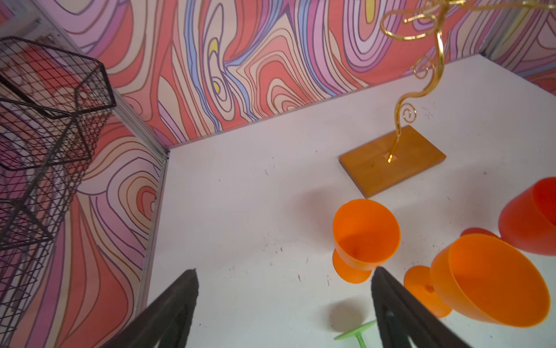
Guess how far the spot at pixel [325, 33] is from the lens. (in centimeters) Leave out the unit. 56.2
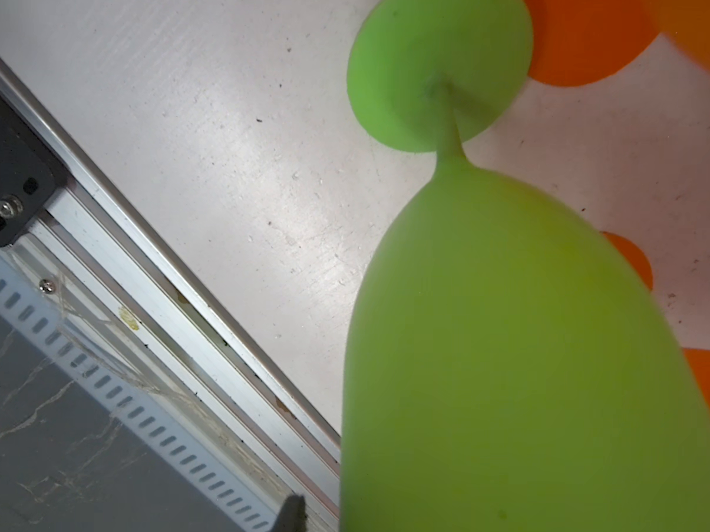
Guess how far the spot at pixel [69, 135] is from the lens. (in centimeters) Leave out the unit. 21.3
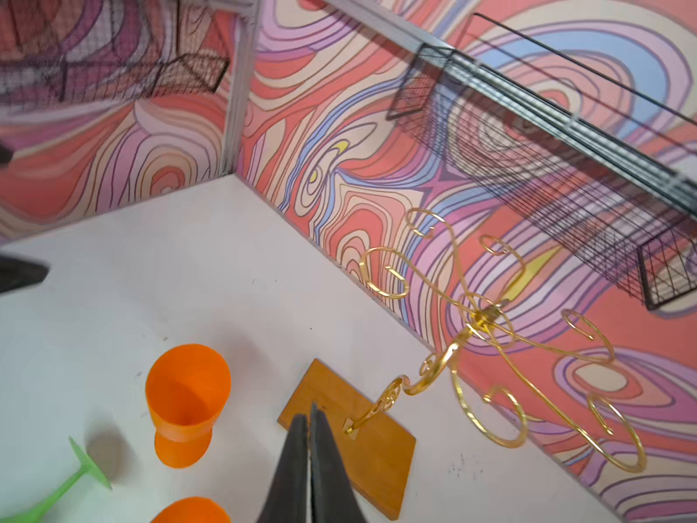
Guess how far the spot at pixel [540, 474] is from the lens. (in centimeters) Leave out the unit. 62.6
